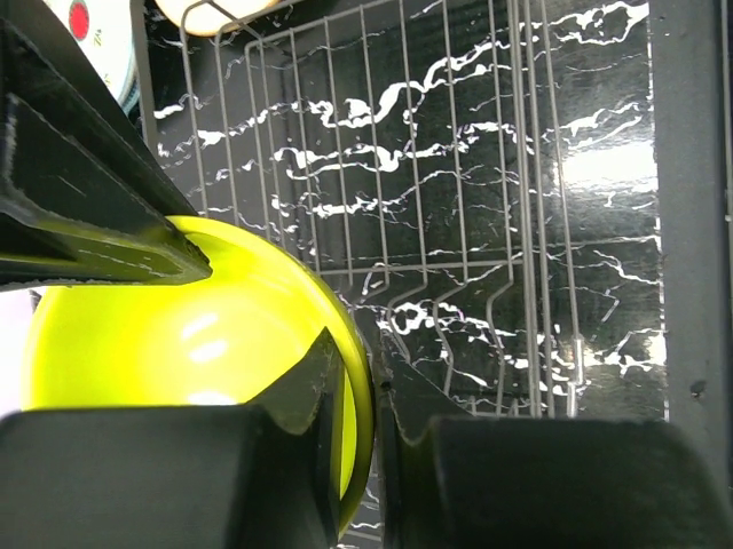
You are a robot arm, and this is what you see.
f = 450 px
- pixel 335,113 distance from lens (mm): 364
- nearer to lens (pixel 12,181 / pixel 102,336): pixel 12,181
- deeper object, pixel 353,300 vs pixel 152,90: pixel 152,90
- pixel 155,88 range from camera (mm): 443
- depth reading for pixel 212,38 (mm): 406
- straight-line distance pixel 102,336 to pixel 152,90 (mm): 381
